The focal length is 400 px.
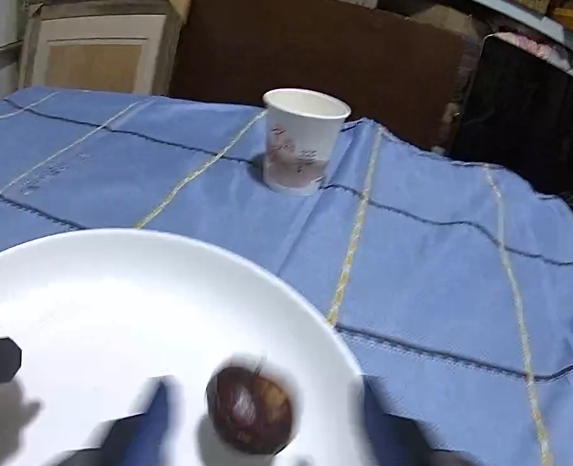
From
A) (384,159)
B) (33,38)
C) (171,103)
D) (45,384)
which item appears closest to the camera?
(45,384)

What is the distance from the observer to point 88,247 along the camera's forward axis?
21.3 centimetres

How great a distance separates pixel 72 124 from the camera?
422 mm

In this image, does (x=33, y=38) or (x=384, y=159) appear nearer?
(x=384, y=159)

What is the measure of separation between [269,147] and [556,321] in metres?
0.297

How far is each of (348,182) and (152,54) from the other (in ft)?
3.232

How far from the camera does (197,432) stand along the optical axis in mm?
165

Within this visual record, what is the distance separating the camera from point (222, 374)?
0.146 metres

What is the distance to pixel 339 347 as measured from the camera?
186mm

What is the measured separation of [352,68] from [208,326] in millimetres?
1046

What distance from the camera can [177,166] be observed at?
37.1 cm

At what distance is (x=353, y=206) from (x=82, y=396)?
0.276 metres

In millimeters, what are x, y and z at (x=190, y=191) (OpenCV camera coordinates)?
(-83, -38, 339)

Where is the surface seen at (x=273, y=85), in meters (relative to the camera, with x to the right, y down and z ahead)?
(-0.036, -0.447, 1.137)

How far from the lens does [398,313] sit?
263 mm

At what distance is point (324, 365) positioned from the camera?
184 mm

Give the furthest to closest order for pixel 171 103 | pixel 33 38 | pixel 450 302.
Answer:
pixel 33 38 > pixel 171 103 > pixel 450 302

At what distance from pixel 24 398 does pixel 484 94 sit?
1.152 metres

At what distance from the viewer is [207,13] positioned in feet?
3.496

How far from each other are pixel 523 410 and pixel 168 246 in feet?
0.826

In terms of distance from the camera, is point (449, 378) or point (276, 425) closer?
point (276, 425)

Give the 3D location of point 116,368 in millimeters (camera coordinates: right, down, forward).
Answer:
(-88, 69, 182)

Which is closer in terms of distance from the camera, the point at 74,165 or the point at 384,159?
the point at 74,165
